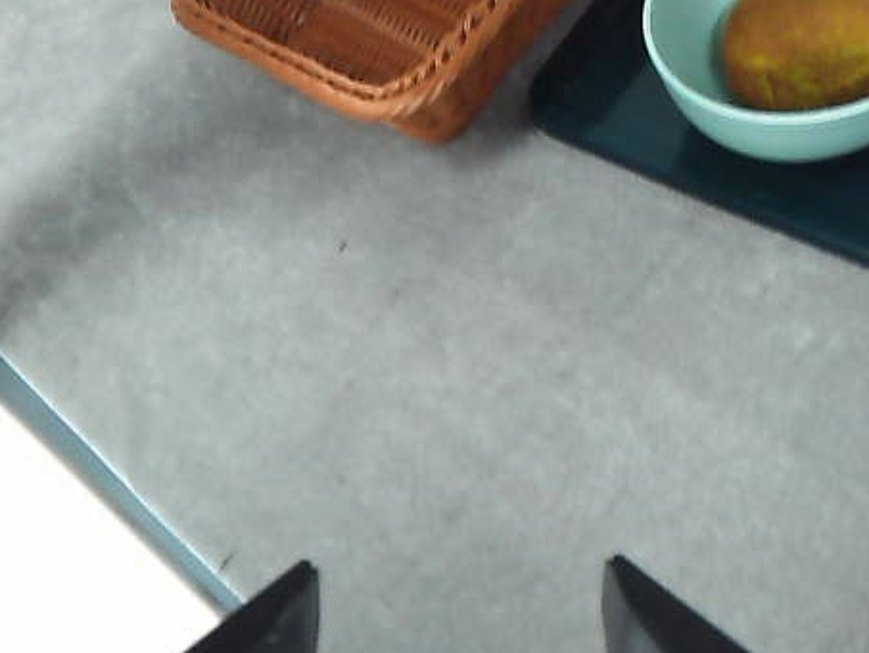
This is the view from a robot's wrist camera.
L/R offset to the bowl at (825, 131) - right 5 inches
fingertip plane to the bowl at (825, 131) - 8 inches
